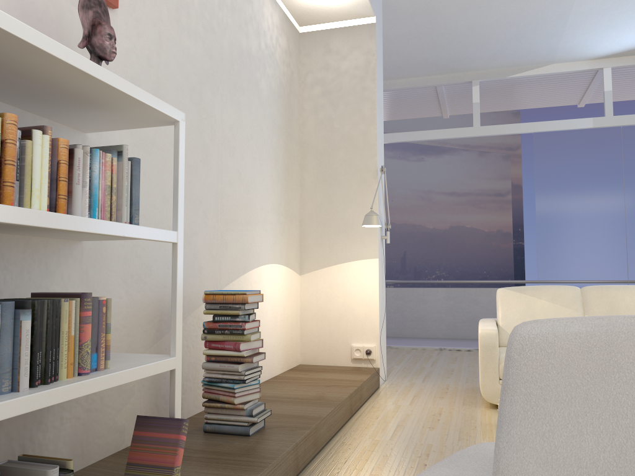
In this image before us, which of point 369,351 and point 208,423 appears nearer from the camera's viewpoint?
point 208,423

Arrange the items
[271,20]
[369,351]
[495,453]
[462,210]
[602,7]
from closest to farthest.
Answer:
[495,453] → [271,20] → [369,351] → [602,7] → [462,210]

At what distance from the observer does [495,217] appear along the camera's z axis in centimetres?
1342

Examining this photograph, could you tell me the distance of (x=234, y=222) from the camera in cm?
361

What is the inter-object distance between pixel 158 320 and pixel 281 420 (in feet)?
2.77

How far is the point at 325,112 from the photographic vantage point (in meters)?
4.95

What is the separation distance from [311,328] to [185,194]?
7.23ft

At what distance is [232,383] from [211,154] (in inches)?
54.7

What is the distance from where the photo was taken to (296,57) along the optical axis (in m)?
4.97

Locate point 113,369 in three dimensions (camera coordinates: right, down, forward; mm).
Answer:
(-648, 418, 1744)

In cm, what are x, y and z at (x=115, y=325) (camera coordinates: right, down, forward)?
(-89, 38, 241)

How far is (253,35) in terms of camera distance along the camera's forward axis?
4.01 m

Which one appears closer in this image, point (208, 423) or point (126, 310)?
point (126, 310)

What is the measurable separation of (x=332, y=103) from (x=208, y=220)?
215 cm

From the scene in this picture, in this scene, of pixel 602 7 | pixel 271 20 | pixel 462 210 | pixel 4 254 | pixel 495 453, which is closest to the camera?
pixel 495 453

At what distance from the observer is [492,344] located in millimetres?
3873

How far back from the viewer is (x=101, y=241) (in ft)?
7.66

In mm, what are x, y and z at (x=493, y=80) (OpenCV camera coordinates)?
(2309, -2065, 7223)

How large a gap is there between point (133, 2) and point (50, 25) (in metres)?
0.61

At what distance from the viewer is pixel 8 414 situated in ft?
4.29

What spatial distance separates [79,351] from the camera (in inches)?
64.4

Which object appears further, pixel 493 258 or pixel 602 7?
pixel 493 258

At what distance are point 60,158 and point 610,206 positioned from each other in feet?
21.6
